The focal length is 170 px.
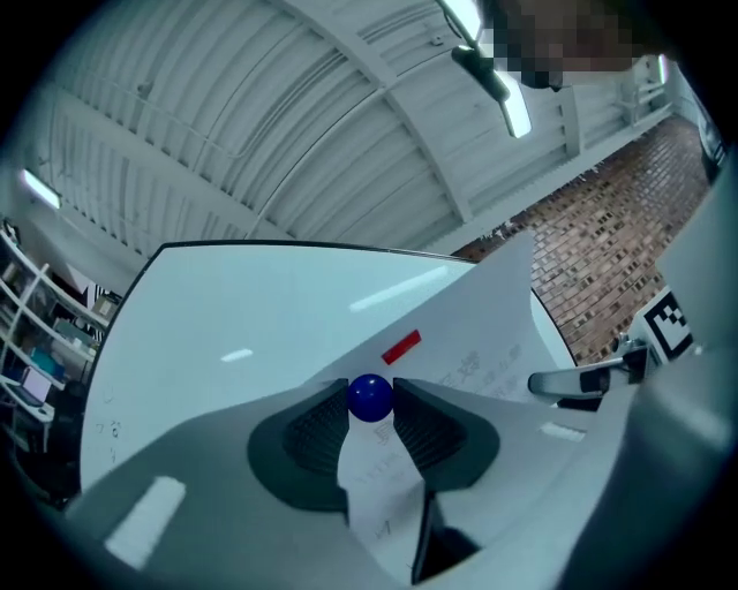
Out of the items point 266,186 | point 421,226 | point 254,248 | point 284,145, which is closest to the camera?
point 254,248

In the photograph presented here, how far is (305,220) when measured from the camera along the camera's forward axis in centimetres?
148.4

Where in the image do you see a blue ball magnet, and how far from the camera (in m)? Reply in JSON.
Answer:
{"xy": [369, 398], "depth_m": 0.095}

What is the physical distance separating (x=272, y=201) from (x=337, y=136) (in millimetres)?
696

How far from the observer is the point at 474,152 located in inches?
43.17

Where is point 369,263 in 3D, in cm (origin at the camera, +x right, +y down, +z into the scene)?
(0.3, -6.7, 37.2)

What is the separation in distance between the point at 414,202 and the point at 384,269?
140.4 centimetres

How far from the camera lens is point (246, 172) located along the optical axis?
1.031 meters

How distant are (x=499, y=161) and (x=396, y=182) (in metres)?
1.024

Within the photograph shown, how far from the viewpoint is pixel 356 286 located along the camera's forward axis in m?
0.322

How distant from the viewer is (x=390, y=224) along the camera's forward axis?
1.618m

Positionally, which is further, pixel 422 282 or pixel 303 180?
pixel 303 180

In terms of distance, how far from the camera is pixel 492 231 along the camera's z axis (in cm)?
122.2

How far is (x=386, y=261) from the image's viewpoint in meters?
0.388

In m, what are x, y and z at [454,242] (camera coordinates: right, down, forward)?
(0.775, -0.463, 1.431)

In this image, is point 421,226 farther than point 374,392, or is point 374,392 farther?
point 421,226

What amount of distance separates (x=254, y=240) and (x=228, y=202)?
1.356 meters

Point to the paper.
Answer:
(484, 335)

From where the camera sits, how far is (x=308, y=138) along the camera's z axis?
3.154 feet
